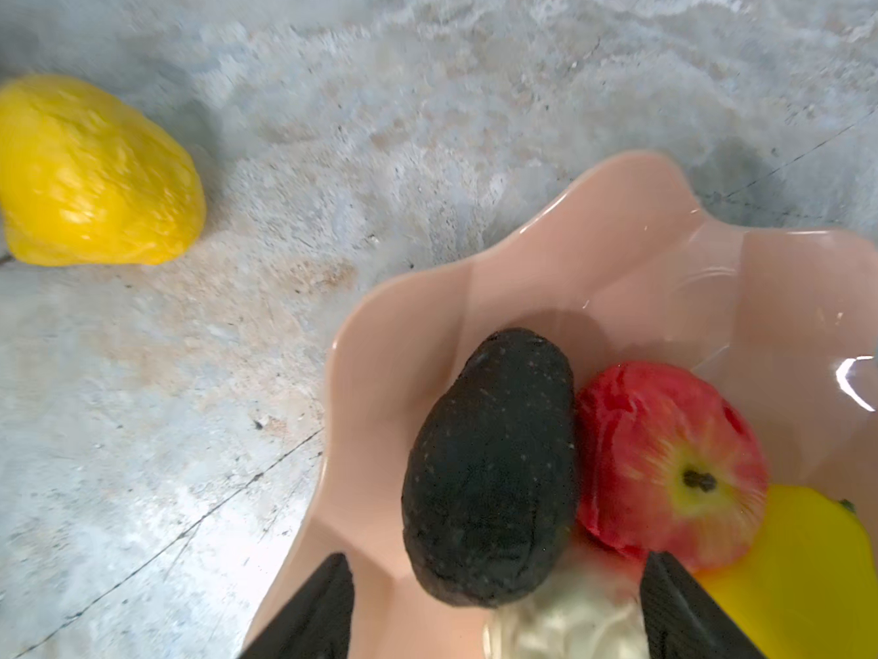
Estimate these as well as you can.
A curtain drawn sideways across the camera's view hides the smooth yellow fruit at x=95, y=184 sooner than the red apple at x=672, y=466. Was it drawn from the right or left? left
To bring the red apple horizontally closer to the dark avocado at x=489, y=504, is moving it rightward in the image the wrong way? yes
If the robot pushed the dark avocado sideways toward the smooth yellow fruit at x=95, y=184, would it push to the right or left, as seen by the camera? left
Would the test x > width / 2 evaluate to true for the salmon-pink fruit bowl at x=620, y=274? yes
